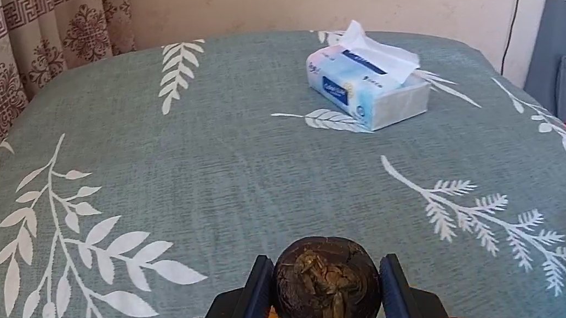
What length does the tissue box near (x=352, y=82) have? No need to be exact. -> Roughly 15 centimeters.
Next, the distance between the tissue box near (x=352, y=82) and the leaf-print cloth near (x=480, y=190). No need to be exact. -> Roughly 17 centimeters.
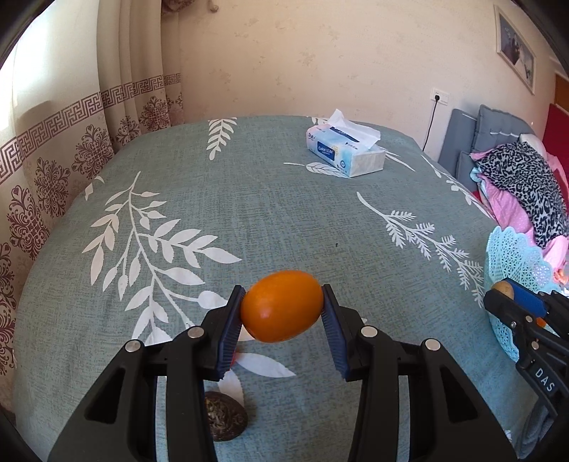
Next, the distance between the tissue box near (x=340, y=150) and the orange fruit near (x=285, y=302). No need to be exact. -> Roughly 29 centimeters.
